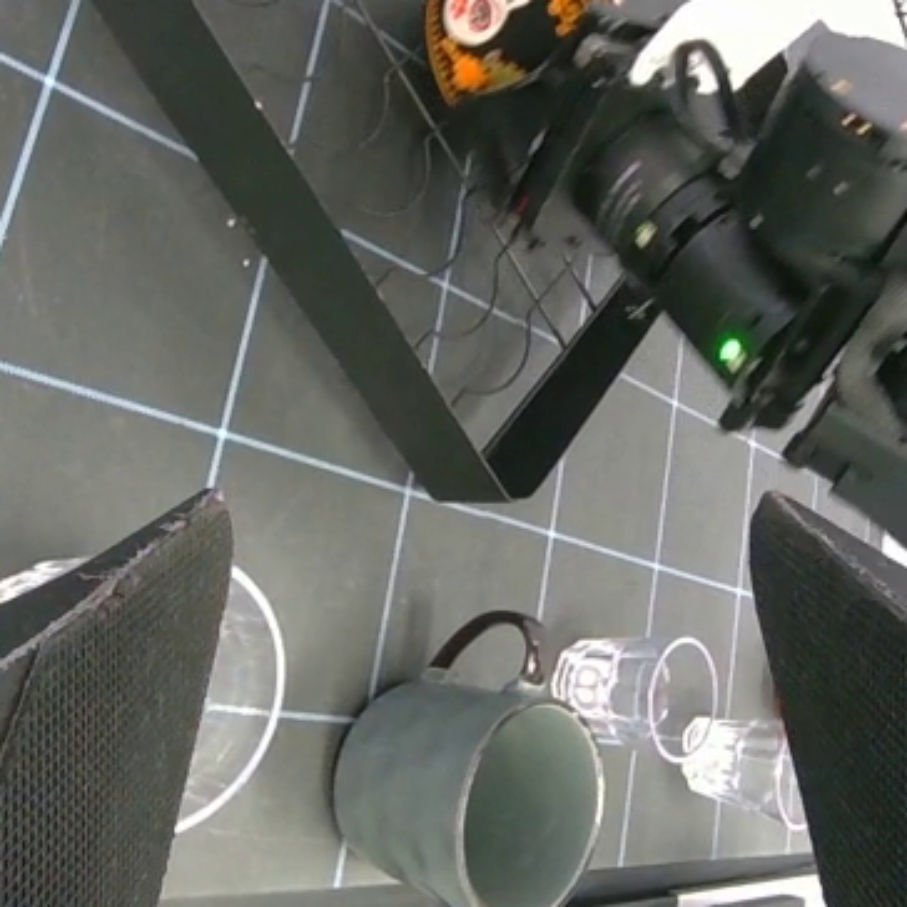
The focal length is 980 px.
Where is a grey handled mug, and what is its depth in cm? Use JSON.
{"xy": [467, 788], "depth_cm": 37.3}
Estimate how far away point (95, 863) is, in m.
0.099
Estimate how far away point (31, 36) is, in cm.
35.8
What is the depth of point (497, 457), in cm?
47.8
